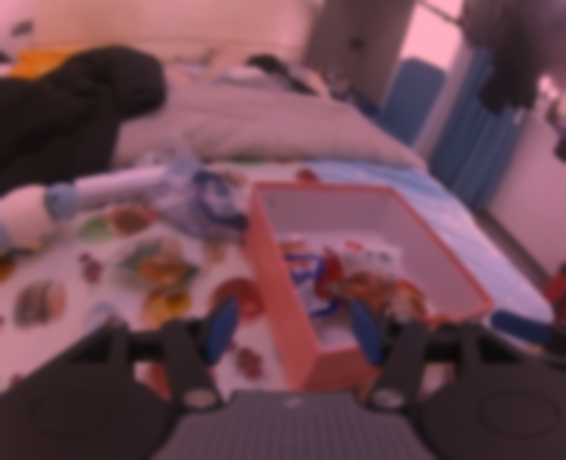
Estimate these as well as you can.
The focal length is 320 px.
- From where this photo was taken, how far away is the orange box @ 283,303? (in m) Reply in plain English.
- Judging by eye, the orange box @ 283,303 is 0.4 meters from the camera.
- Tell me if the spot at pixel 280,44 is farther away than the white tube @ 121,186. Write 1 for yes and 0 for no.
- 1
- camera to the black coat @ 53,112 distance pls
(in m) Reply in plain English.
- Measured from the camera, the black coat @ 53,112 is 0.5 meters away.
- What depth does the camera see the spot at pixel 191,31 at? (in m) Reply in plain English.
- The range from the camera to the spot at pixel 191,31 is 1.6 meters.
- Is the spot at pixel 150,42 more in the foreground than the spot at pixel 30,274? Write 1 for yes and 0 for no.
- 0
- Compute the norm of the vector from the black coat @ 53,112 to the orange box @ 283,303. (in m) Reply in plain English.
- The orange box @ 283,303 lies at a distance from the black coat @ 53,112 of about 0.7 meters.
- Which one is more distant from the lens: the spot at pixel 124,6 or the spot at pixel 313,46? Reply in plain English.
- Of the spot at pixel 124,6 and the spot at pixel 313,46, the one sitting further away is the spot at pixel 313,46.
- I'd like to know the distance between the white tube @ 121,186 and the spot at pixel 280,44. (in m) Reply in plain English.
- The vector from the white tube @ 121,186 to the spot at pixel 280,44 has a length of 1.7 meters.
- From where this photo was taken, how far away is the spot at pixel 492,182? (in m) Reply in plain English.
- Judging by eye, the spot at pixel 492,182 is 2.0 meters from the camera.
